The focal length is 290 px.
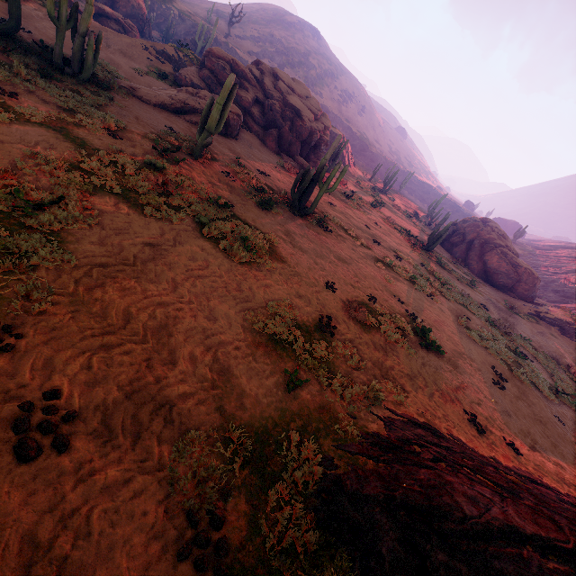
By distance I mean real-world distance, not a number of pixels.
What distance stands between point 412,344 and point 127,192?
402 inches

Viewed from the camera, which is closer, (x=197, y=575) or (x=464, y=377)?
(x=197, y=575)

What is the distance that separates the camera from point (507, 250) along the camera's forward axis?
2875cm

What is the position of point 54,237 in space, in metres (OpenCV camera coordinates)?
(-4.45, -0.97, 5.49)

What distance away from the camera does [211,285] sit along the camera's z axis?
6.83m

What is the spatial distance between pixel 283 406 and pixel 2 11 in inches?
867

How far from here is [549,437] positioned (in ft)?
33.3

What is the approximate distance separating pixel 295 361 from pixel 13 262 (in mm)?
5343

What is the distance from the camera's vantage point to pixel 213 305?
20.9ft

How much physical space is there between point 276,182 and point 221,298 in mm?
11804

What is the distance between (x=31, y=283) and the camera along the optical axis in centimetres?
444

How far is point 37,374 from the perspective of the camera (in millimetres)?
3727

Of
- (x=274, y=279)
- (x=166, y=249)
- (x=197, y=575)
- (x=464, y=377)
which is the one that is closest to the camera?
(x=197, y=575)

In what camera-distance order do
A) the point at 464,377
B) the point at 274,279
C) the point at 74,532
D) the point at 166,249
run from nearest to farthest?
the point at 74,532, the point at 166,249, the point at 274,279, the point at 464,377

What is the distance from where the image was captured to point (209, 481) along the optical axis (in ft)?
12.3

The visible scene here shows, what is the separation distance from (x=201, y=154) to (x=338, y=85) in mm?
74062

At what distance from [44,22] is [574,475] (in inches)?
1201

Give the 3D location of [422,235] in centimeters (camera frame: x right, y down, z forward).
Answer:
(1466, -574, 3138)

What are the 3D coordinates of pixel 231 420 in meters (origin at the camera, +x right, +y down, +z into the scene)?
(-0.90, 2.12, 4.60)

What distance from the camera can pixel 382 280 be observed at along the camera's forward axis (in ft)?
44.2

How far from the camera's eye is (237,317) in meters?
6.48

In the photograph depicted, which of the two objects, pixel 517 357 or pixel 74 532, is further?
pixel 517 357

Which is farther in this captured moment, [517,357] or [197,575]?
[517,357]
